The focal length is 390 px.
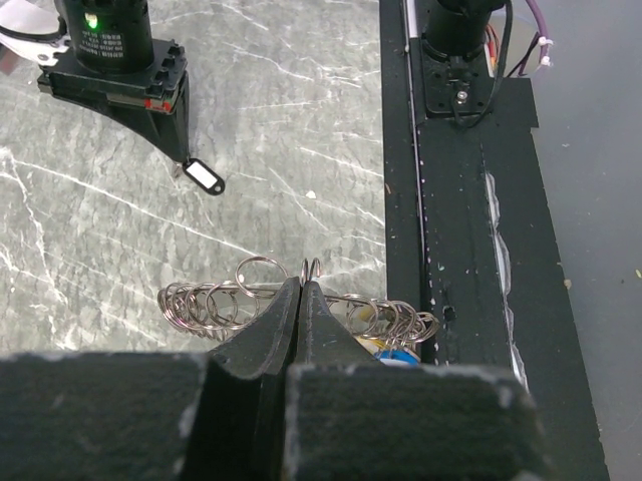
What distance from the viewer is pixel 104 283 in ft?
1.224

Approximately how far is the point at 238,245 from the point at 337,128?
0.163m

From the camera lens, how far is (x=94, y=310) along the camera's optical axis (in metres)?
0.363

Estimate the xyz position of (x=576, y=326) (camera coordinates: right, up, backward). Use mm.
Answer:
(213, -69, -323)

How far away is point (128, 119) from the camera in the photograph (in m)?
0.346

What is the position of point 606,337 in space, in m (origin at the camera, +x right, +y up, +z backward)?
(0.235, -0.077, -0.318)

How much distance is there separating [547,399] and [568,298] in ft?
0.287

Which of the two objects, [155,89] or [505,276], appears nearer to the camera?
[155,89]

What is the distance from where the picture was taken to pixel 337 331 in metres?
0.095

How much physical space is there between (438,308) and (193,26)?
0.454m

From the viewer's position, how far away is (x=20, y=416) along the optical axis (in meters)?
0.030

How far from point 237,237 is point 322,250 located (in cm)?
8.4

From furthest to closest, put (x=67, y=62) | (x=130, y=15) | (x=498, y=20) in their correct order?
(x=498, y=20)
(x=67, y=62)
(x=130, y=15)

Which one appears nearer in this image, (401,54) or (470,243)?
(470,243)

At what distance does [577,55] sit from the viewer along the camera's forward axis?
429mm

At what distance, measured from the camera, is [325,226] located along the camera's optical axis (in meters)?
0.378

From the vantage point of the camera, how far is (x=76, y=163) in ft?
1.407

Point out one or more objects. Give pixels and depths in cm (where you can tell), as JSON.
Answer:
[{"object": "thin ring", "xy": [201, 301]}, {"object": "keyring", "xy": [409, 323]}, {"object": "blue tag", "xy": [398, 354], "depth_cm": 32.1}]
